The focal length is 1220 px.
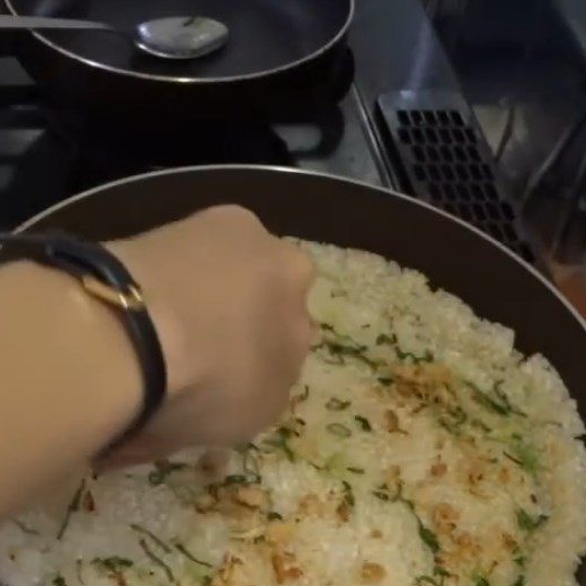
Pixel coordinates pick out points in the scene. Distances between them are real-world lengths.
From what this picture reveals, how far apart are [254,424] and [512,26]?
0.83 metres

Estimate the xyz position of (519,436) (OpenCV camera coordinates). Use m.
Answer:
(0.14, 0.09, 0.75)

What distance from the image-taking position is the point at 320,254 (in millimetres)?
824

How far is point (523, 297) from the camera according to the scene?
78cm

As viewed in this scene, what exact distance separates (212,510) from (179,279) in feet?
0.69

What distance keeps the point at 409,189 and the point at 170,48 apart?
0.21m

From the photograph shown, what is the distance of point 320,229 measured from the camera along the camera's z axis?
2.71 ft

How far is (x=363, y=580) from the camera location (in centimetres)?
67

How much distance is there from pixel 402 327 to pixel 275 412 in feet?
0.77

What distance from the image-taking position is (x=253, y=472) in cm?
71

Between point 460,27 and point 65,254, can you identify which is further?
point 460,27

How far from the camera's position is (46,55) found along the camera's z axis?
0.82 meters

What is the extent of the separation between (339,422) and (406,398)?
0.05 metres

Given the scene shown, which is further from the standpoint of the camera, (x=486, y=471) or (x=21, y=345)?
(x=486, y=471)

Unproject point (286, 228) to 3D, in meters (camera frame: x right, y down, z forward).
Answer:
(0.00, -0.04, 0.82)

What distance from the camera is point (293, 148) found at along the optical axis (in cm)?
92

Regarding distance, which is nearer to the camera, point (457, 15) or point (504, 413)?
point (504, 413)

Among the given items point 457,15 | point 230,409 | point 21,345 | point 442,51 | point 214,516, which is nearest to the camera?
point 21,345

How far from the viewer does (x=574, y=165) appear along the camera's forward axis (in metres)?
1.24

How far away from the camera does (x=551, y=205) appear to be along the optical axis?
49.4 inches

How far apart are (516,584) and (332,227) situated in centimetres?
27

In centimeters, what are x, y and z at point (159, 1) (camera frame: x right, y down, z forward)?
(-11, -24, 98)

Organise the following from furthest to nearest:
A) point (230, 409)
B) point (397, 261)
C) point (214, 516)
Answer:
1. point (397, 261)
2. point (214, 516)
3. point (230, 409)
